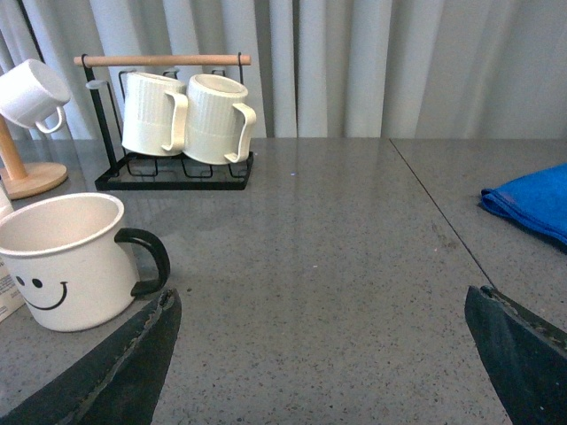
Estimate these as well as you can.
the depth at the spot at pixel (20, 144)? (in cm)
About 72.7 cm
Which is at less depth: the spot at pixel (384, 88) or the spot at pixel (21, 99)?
The spot at pixel (21, 99)
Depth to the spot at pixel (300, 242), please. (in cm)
About 40.5 cm
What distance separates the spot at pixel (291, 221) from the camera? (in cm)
About 44.5 cm
